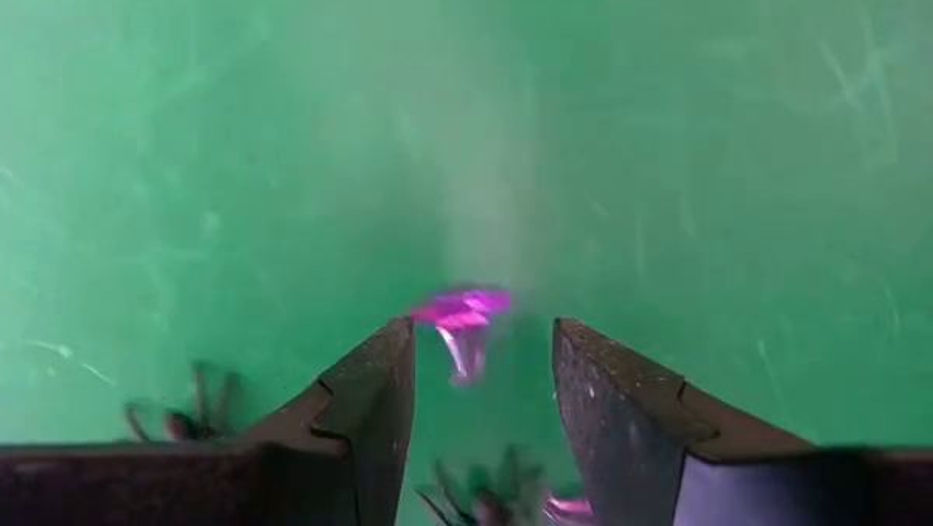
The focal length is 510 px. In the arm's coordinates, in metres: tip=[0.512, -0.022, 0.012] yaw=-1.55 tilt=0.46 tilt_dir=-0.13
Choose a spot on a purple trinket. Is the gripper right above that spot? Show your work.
Purple trinket: at (464, 315)
Where the gripper would land: (479, 335)
Error right in the picture ≈ -0.004 m
Error up in the picture ≈ 0.005 m
Picture right, in the arm's axes = (cos(yaw), sin(yaw)) = (cos(-1.55), sin(-1.55)) = (0.021, -1.000)
Picture up, in the arm's axes = (-sin(yaw), cos(yaw)) = (1.000, 0.021)
Move = error right * picture right + error up * picture up = -0.004 * (0.021, -1.000) + 0.005 * (1.000, 0.021) = (0.005, 0.004) m
Target = tip + move = (0.512, -0.022) + (0.005, 0.004) = (0.517, -0.018) m
Distance to move = sqrt(0.005^2 + 0.004^2) = 0.006 m
Lined up (within 0.02 m)? 0.006 < 0.02, so yes
